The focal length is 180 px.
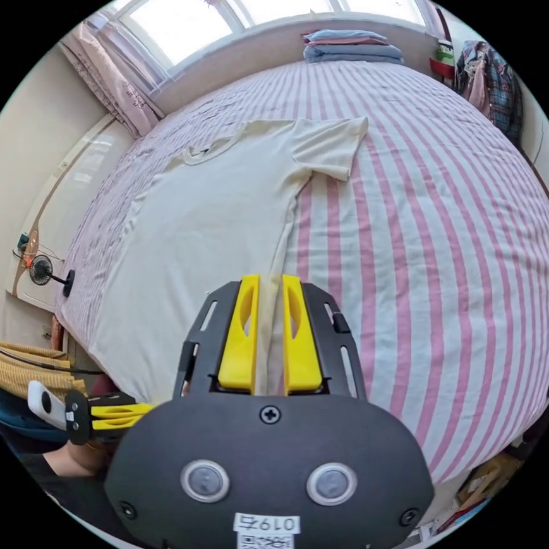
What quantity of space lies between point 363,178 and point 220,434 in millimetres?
346

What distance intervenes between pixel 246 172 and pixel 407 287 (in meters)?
0.376

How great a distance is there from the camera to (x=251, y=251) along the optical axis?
0.894 ft

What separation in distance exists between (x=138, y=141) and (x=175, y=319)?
2556mm

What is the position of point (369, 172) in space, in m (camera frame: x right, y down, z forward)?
(0.167, -0.179, 0.255)

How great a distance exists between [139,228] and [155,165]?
0.522 m

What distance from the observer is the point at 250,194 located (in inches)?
12.74

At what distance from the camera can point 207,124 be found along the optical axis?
2.147 ft

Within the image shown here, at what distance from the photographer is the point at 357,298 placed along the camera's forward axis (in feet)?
0.673

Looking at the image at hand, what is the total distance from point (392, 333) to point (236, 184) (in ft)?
1.269

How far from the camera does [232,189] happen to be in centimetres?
35.2

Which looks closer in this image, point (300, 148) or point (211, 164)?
point (300, 148)

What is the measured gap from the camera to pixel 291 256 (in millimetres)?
256

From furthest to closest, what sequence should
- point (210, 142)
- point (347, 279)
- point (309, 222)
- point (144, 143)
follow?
1. point (144, 143)
2. point (210, 142)
3. point (309, 222)
4. point (347, 279)

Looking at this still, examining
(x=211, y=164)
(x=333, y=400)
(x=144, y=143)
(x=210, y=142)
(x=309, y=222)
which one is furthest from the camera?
(x=144, y=143)

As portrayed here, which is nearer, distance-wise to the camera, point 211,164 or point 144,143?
point 211,164

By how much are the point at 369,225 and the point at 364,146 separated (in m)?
0.203

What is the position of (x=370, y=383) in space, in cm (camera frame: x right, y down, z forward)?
(10.7, 11.9, 15.7)

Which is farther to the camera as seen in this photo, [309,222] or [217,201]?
[217,201]

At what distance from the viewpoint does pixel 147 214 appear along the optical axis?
48.1 centimetres

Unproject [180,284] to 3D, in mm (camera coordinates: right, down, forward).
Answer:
(-175, 18, 304)

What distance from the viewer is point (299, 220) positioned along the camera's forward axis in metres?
0.270

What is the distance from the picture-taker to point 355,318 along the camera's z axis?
0.197 m
